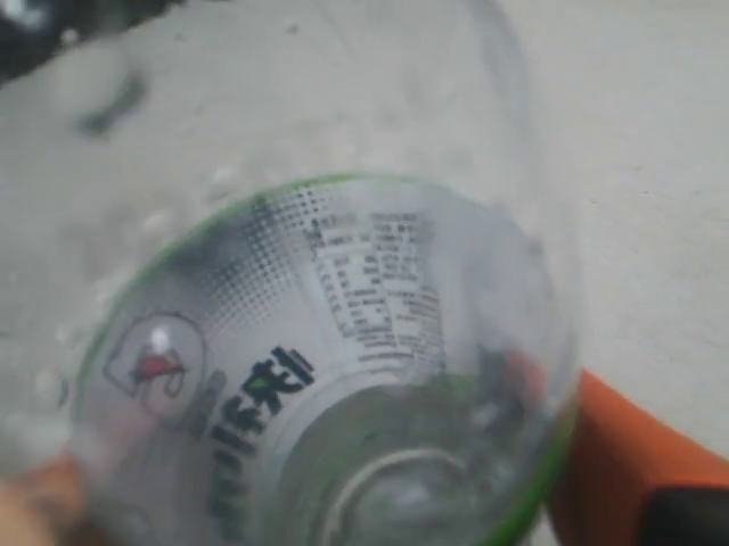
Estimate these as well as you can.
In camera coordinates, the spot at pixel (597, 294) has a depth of 24 cm.
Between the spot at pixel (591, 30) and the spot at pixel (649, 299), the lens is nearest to the spot at pixel (649, 299).
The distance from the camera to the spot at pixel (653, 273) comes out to 24 cm.
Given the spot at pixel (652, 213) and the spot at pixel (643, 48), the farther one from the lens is the spot at pixel (643, 48).
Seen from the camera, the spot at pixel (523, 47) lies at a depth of 39 cm.
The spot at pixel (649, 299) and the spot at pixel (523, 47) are 22 cm apart.
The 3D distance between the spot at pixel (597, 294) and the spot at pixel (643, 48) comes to 20 cm.
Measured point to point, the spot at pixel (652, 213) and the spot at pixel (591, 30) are 18 cm apart.
